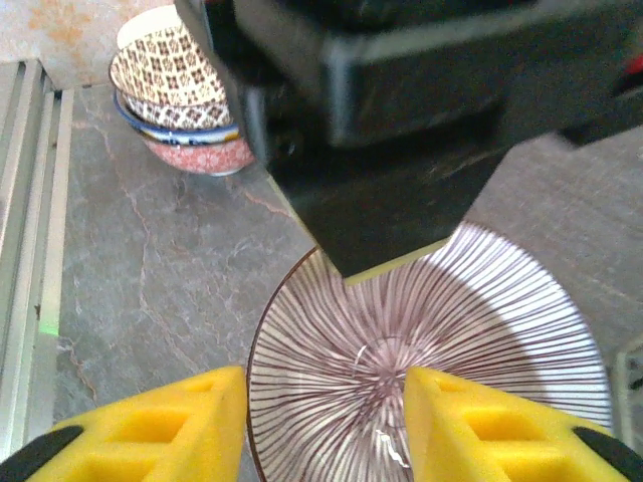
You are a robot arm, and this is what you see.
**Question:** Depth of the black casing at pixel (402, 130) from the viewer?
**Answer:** 4.4 cm

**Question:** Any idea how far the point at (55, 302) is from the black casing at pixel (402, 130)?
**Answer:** 27.8 cm

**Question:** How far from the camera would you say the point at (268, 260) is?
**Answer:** 26.9 cm

